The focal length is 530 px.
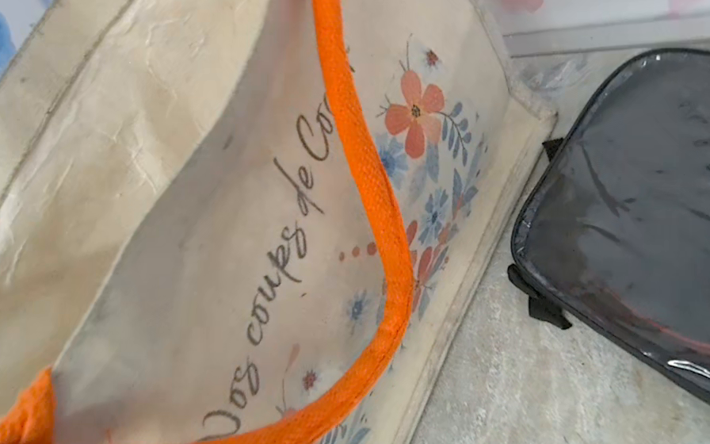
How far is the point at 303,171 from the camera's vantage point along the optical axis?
21.4cm

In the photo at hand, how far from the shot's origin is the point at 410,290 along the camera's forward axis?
240 mm

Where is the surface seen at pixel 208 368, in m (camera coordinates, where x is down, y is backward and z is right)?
(0.048, -0.195, -0.050)

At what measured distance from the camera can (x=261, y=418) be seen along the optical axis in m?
0.218

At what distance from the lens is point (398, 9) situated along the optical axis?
25.3 centimetres

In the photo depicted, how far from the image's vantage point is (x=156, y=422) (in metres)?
0.182

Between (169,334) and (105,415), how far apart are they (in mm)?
27

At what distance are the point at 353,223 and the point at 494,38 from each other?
155 millimetres

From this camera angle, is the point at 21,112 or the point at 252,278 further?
the point at 21,112

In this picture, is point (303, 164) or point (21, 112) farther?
point (21, 112)

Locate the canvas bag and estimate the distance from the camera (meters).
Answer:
(183, 204), 0.174 meters

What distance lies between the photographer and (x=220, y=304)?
194mm

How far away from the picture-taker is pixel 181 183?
6.72 inches

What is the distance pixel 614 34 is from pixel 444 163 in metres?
0.184

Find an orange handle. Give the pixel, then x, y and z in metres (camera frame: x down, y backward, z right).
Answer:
[377, 197], at (-0.010, -0.224, 0.010)

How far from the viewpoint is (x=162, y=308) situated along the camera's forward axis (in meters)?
0.175

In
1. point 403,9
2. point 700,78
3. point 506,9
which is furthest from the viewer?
point 506,9

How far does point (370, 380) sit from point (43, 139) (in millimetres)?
211

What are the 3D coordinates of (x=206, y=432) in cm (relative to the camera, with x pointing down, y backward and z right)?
(6.9, -19.7, -5.1)
